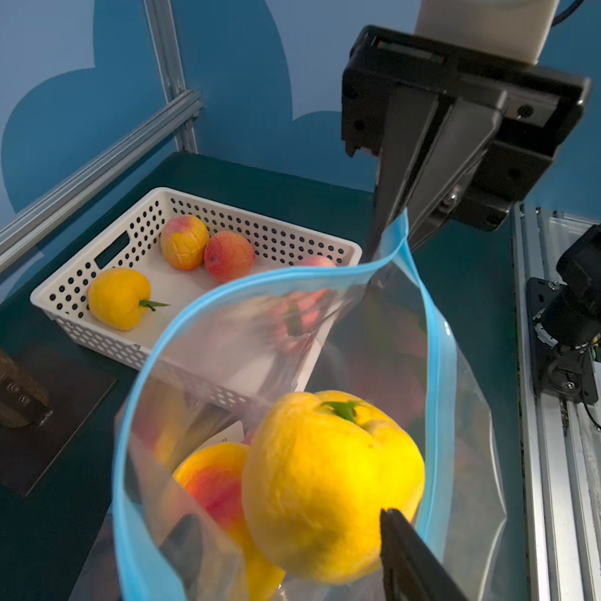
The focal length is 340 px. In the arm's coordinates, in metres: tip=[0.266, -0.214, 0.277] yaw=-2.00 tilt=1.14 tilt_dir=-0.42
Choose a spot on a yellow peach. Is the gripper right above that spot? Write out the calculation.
Yellow peach: pixel (331, 483)
Where the gripper would land: (292, 525)
Gap right in the picture ≈ 0.012 m
Gap up in the picture ≈ 0.009 m
Picture right, in the arm's axes = (cos(yaw), sin(yaw)) = (cos(-2.00), sin(-2.00)) = (-0.416, -0.909)
Picture up, in the arm's axes = (-sin(yaw), cos(yaw)) = (0.909, -0.416)
Move = gap right × picture right + gap up × picture up = 0.012 × (-0.416, -0.909) + 0.009 × (0.909, -0.416) = (0.003, -0.015) m
Goal = tip + move = (0.266, -0.214) + (0.003, -0.015) = (0.269, -0.229) m
Length of the move = √(0.003² + (-0.015)²) = 0.015 m
Lined up (within 0.02 m)? 0.015 < 0.02, so yes
